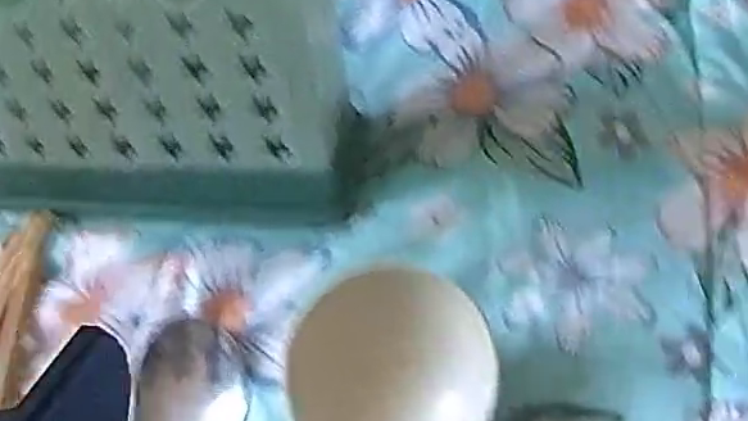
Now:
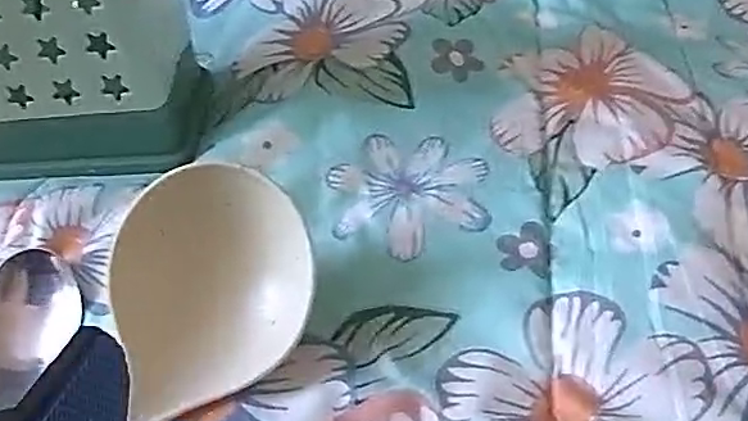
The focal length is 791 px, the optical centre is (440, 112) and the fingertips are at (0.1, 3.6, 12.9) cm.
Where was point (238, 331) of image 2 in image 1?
out of view
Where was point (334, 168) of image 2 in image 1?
[505, 252]
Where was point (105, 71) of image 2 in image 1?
[267, 132]
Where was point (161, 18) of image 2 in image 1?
[328, 85]
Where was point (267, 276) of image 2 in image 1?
[444, 375]
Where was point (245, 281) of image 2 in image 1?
[422, 377]
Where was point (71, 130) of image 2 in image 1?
[224, 181]
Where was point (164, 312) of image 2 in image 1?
[342, 402]
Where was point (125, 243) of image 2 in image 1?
[304, 334]
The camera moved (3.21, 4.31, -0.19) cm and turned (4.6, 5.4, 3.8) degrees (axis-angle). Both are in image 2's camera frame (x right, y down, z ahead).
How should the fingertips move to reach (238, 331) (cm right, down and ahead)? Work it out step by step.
In image 1: out of view, so can't triangulate
Depth ≈ 19.0 cm
Right of the camera ≈ -5.1 cm
Down from the camera ≈ 5.5 cm
Offset = (right, down, depth) − fingertips = (-5.1, 5.5, 19.0) − (0.1, 3.6, 12.9) = (-5.2, 1.9, 6.1) cm
Between the fingers? no
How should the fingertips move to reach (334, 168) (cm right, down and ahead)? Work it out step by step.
In image 1: (505, 252)
Lens distortion: small
Corrected for the turn = (505, 252) rotated by (-4.6, -5.4, -3.8) degrees = (442, 316)
Disparity in y = 316 − 168 = 148 px
Pixels from centre = 316 − 112 = 204 px
Depth = (focal length × move down − pixels from centre × move ahead) / disparity = (791 × 4.31 − 204 × (-0.19)) / 148 = (3409.21 − (-38.76)) / 148 = 3447.97 / 148 = 23.3 cm
Right of the camera = (x − centre x) × depth / focal length = (334 − 440) × 23.3 / 791 = -3.1 cm
Down from the camera = (y − centre y) × depth / focal length = (168 − 112) × 23.3 / 791 = 1.6 cm
Offset = (right, down, depth) − fingertips = (-3.1, 1.6, 23.3) − (0.1, 3.6, 12.9) = (-3.2, -2.0, 10.4) cm
Between the fingers? no
